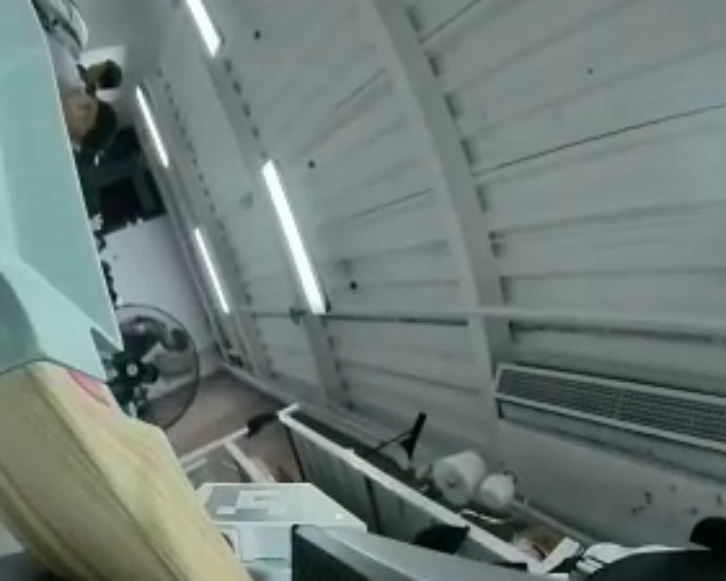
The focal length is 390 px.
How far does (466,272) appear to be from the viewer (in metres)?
2.154

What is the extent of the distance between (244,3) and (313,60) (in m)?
0.966

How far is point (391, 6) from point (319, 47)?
2.535ft

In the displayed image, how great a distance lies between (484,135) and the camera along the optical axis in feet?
6.571

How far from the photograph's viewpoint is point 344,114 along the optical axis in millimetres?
2663

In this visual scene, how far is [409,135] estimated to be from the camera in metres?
2.351

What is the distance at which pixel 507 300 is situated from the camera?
7.369ft

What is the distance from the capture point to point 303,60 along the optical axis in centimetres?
271.2

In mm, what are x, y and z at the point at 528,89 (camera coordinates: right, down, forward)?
(762, -871, 1740)

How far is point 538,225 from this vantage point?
1.965m

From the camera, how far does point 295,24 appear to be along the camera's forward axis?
2584mm

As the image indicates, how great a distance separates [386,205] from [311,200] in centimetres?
86.3

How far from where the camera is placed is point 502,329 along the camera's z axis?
2.233 meters

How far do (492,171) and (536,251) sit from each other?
43.8cm

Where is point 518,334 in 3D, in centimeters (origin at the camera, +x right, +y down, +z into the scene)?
(85.9, 22.4, 225.4)

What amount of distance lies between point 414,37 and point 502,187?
2.859 feet

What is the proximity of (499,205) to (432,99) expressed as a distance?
618 mm

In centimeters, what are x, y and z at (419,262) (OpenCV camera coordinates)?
(36.9, -18.4, 268.5)
